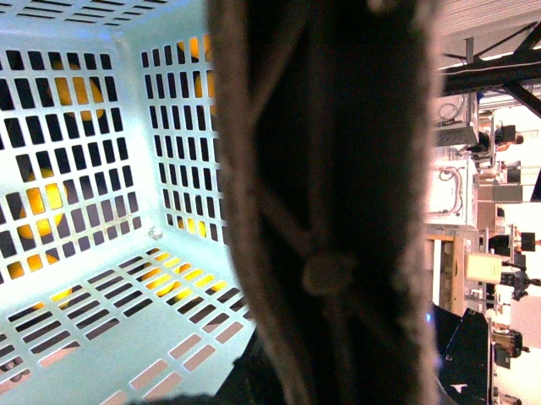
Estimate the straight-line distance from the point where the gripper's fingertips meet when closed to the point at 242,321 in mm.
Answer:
166

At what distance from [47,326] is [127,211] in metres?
0.116

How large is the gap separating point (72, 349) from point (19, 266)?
0.084m

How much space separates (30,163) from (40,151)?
0.012 meters

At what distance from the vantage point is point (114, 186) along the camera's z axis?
1.037 feet

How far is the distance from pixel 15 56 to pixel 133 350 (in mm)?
217

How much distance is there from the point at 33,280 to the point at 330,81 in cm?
30.4

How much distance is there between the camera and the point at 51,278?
0.278 meters

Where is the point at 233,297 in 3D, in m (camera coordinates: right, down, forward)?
(-0.029, 0.073, 0.270)

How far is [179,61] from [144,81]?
1.87 inches

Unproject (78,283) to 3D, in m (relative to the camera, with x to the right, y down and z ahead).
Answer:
(-0.167, 0.067, 0.292)

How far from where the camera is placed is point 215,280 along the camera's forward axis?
0.294m

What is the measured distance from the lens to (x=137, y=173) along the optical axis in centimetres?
31.8

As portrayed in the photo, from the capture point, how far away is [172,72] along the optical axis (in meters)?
0.265

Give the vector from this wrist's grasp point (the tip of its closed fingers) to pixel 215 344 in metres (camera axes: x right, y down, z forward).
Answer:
(-0.048, 0.077, 0.131)

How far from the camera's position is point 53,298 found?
27.6 cm

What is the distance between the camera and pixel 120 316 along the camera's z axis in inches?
10.10

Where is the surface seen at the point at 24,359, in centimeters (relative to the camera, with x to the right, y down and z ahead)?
(-16.5, 10.2, 22.4)

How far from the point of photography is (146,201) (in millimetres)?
331

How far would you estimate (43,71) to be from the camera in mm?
241

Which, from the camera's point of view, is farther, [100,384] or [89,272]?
[89,272]

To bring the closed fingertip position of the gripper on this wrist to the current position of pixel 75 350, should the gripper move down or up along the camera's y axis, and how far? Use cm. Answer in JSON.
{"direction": "down", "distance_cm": 8.0}

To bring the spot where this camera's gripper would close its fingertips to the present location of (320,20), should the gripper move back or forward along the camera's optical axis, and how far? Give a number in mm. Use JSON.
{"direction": "back", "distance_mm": 48}
